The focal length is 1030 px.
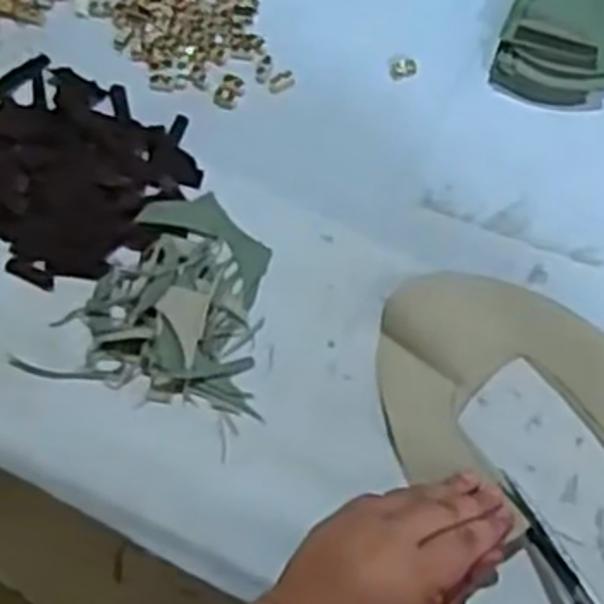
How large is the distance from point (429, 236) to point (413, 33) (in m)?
0.15

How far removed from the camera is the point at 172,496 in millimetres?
607

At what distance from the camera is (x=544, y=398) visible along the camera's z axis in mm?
611

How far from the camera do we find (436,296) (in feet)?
2.04

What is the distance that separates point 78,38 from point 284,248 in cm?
21.4

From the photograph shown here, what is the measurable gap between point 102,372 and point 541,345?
268 millimetres

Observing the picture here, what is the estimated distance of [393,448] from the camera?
0.61m

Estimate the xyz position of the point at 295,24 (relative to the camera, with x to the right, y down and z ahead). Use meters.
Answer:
(-0.004, -0.191, 0.708)

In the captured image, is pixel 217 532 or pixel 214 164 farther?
pixel 214 164

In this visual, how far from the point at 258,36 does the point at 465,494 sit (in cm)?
34.1

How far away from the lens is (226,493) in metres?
0.61

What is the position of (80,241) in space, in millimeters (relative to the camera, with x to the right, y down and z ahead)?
(-140, -39, 669)

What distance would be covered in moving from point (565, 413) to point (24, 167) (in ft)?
1.22

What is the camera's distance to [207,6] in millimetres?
716

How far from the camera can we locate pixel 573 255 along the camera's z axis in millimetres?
641

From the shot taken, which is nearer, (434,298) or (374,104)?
(434,298)

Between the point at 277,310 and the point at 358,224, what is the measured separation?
77 mm

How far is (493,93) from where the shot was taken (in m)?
0.68

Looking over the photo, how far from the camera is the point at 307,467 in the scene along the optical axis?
615 millimetres

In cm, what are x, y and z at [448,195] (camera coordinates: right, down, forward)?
(9.5, -6.9, 66.2)
